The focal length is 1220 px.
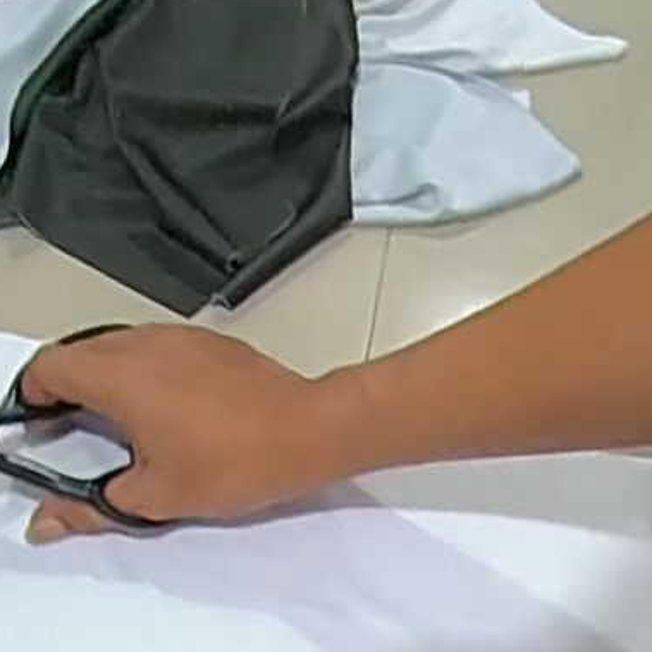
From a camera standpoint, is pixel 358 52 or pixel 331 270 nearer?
pixel 331 270

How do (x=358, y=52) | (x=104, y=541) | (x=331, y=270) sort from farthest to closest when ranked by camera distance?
(x=358, y=52), (x=331, y=270), (x=104, y=541)

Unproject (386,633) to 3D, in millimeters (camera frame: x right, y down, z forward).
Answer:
(26, 135, 526)

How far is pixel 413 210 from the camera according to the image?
2.191 ft

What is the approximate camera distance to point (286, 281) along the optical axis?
0.64 m

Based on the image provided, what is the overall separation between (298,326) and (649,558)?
21.4 cm

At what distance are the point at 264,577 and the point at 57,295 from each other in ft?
0.67

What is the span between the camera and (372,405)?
19.00 inches

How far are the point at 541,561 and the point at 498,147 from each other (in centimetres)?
24.9

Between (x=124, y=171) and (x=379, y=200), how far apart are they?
0.459ft

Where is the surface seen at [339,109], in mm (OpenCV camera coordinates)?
(8, -120, 692)

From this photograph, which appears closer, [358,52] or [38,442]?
[38,442]

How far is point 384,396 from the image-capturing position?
479mm

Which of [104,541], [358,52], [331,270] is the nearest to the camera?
[104,541]

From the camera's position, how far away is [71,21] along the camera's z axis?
2.286 ft

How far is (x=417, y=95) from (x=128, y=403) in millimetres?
280

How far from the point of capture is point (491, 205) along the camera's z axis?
2.210 ft

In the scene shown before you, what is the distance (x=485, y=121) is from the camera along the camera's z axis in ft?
2.30

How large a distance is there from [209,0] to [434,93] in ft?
0.45

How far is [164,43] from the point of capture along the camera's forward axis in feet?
2.18

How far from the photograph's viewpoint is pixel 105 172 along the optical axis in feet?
2.24

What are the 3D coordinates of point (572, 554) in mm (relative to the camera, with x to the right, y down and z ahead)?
(112, 104, 547)
